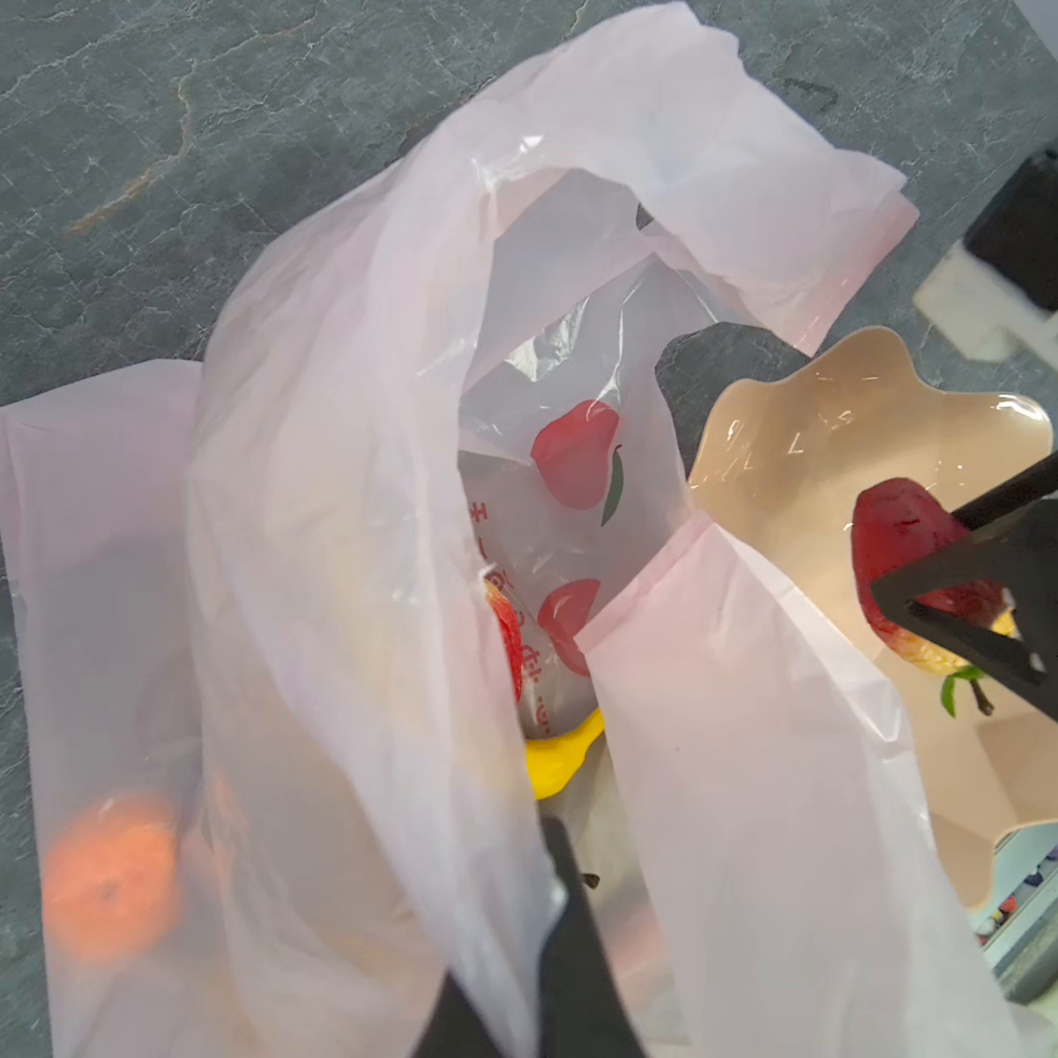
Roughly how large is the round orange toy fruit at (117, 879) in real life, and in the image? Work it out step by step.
Real size ≈ 5.6 cm
Edge pixels: (42, 882), (175, 877)
Apparent size = √((175 - 42)² + (882 - 877)²) = 133 px
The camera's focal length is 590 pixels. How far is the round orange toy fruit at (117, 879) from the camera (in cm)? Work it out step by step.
Depth = focal length × real size / apparent size = 590 × 5.6 / 133 = 24.8 cm
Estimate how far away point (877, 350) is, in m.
0.31
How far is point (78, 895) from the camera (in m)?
0.26
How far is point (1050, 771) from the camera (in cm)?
29.2
